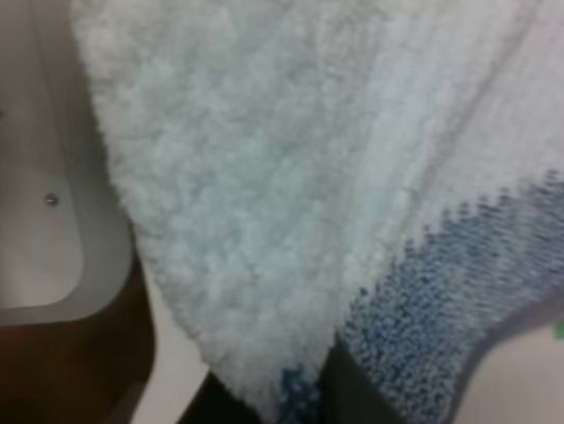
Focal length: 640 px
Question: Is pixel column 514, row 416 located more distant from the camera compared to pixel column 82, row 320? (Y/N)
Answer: N

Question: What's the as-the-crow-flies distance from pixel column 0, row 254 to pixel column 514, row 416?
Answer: ~21.6 cm

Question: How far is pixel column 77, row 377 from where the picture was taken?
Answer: ~28.6 cm

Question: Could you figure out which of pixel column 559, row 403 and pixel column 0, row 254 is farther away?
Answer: Pixel column 0, row 254

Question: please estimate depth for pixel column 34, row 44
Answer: ~24.3 cm

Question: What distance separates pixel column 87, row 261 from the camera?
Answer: ~26.7 cm

